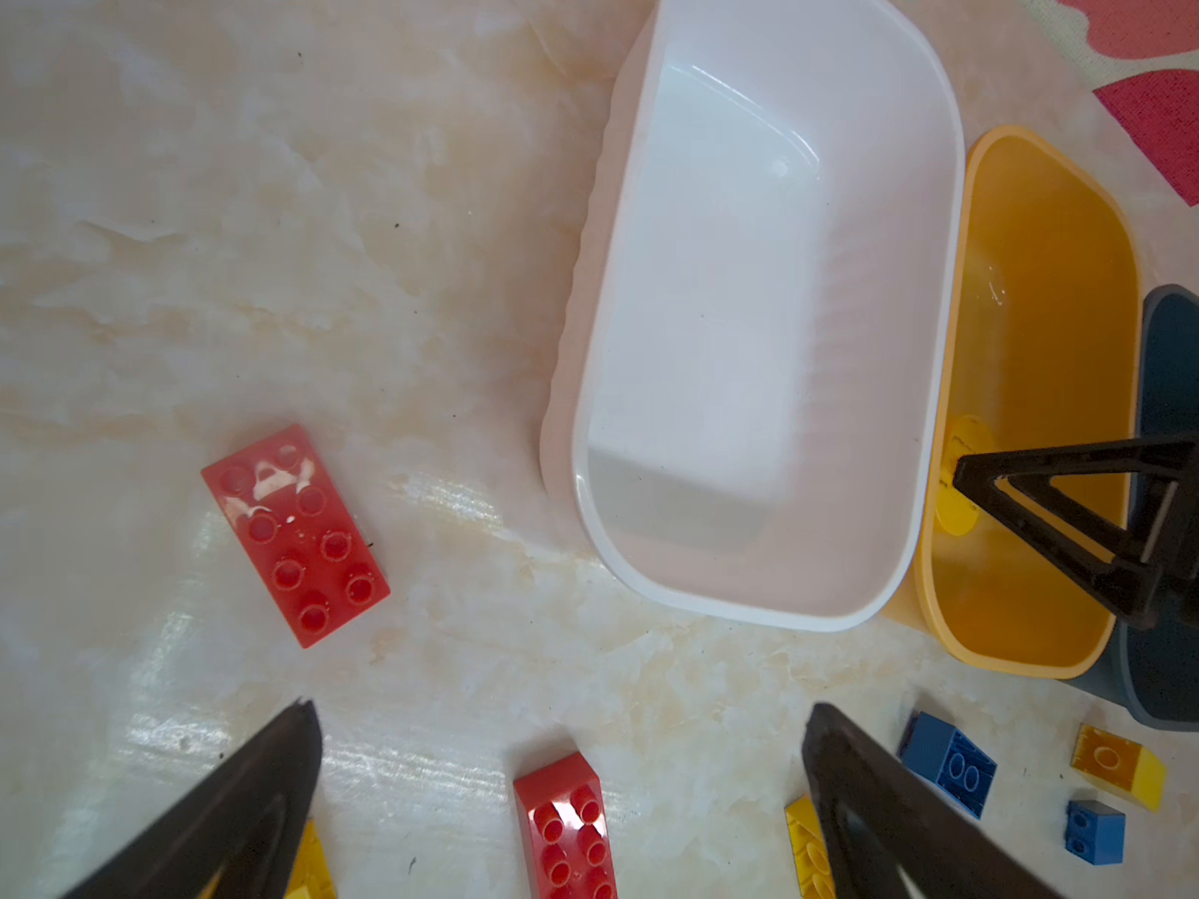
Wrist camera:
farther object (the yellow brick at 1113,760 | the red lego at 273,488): the yellow brick
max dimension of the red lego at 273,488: 63 millimetres
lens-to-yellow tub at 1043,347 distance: 318 millimetres
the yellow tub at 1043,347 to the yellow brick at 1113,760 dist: 279 millimetres
